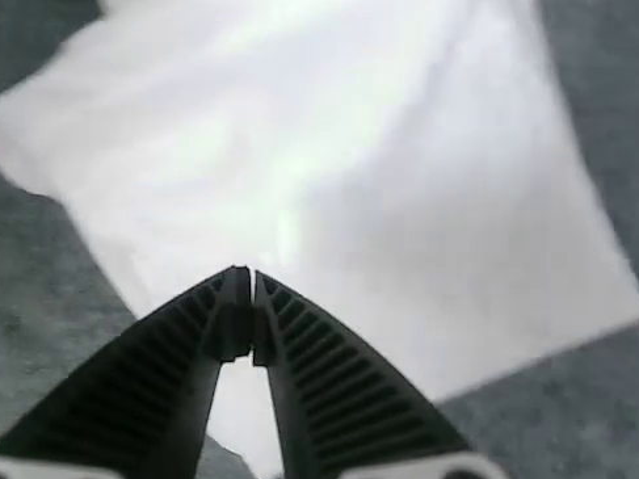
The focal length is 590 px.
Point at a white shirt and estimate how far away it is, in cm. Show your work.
Position in the image: (318, 137)
Edges: (76, 226), (552, 67)
Apparent span = sqrt((552 - 76)^2 + (226 - 67)^2) = 502 px
Actual span ≈ 16.0 cm
Distance = focal length * actual span / apparent span = 590 * 16.0 / 502 = 18.8 cm
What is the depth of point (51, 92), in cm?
18.0
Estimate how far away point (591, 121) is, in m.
0.189
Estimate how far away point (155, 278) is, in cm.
20.5
